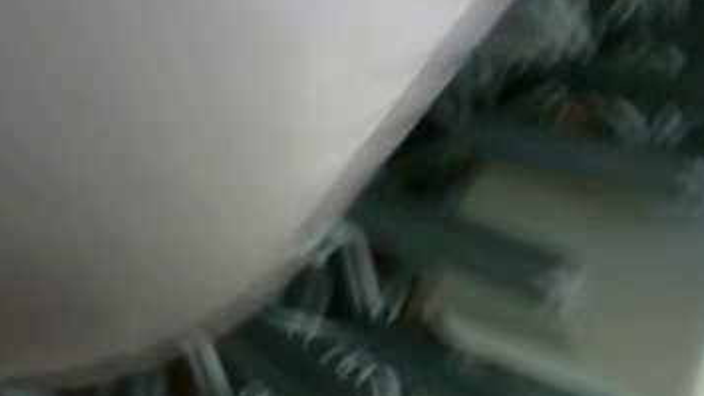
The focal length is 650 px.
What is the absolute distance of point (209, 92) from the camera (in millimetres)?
137

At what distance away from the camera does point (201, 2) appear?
5.20 inches

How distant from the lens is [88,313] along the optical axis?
13.3 centimetres

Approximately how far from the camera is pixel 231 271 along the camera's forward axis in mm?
152

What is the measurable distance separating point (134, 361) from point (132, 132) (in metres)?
0.052

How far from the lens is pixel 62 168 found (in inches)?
4.77

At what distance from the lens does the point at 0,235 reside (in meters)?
0.118

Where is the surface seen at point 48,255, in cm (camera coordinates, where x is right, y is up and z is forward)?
(-5.9, -1.1, 12.5)

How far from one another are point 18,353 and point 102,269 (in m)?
0.024

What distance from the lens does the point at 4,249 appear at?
119 millimetres

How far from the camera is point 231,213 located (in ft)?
0.485

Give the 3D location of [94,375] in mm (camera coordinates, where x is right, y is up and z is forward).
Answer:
(-57, -39, 139)
